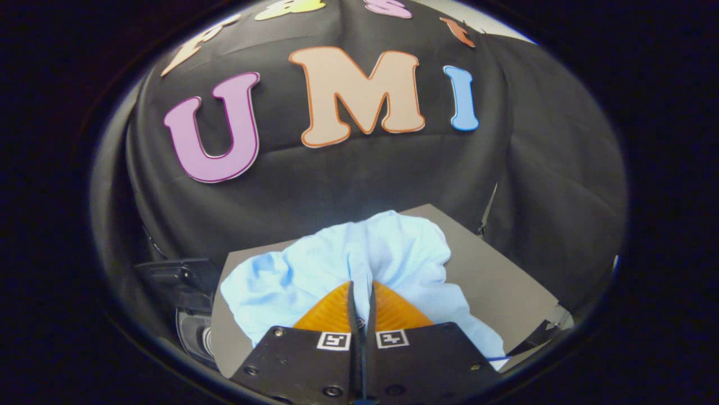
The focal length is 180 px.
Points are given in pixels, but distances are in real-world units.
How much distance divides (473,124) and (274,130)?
0.63m

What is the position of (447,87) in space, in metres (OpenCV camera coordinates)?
(0.259, -0.439, 0.405)

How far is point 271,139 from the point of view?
0.36m

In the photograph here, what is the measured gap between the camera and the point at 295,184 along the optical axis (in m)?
0.44

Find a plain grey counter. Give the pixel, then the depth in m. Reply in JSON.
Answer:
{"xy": [505, 287], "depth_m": 0.148}

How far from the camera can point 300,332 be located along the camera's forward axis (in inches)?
2.43

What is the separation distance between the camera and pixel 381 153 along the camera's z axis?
1.544 feet

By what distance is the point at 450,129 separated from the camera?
49.3 cm

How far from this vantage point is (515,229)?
0.84 meters

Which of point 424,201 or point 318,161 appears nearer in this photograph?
point 318,161

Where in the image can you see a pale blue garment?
(359,259)

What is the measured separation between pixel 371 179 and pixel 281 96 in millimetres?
344

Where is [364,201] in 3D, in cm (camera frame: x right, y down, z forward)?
(0.1, -3.0, 53.5)

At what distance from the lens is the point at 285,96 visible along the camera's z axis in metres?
0.31

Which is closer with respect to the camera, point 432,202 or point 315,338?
point 315,338

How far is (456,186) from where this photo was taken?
630 millimetres

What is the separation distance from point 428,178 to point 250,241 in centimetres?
61.0

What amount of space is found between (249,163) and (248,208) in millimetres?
146
